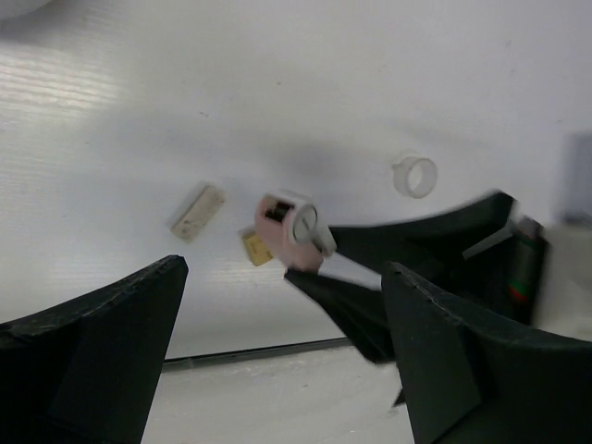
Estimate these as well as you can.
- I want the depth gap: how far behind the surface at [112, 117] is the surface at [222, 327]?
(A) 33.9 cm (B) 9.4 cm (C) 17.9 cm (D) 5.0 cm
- (B)
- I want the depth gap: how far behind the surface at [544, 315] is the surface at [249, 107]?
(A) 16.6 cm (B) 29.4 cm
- (A)
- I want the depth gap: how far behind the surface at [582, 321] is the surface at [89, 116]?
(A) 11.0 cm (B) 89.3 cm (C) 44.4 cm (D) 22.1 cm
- (A)
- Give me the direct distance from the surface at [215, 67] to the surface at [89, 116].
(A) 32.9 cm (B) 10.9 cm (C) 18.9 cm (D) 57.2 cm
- (B)
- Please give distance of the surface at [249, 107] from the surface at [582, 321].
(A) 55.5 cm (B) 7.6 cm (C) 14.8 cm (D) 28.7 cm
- (D)
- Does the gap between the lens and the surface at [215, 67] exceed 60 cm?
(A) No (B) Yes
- (A)
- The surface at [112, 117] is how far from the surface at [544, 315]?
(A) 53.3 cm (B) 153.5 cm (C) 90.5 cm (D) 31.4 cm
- (D)
